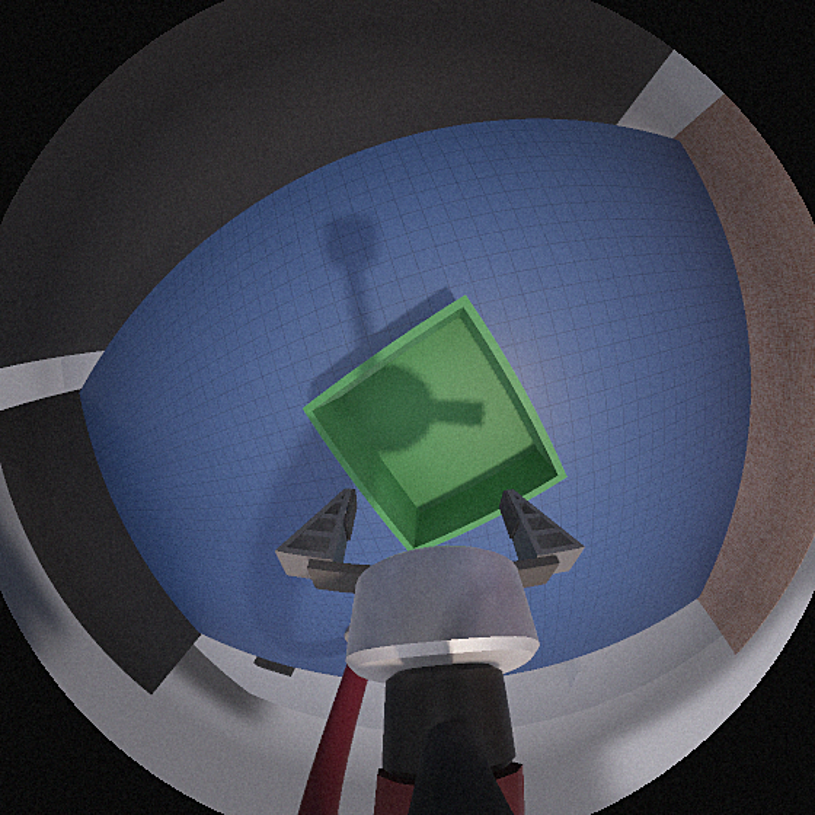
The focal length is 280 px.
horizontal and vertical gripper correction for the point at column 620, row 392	right by 0.24 m / up by 0.02 m
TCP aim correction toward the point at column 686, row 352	right by 0.36 m / up by 0.09 m
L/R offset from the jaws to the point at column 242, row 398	left by 0.24 m
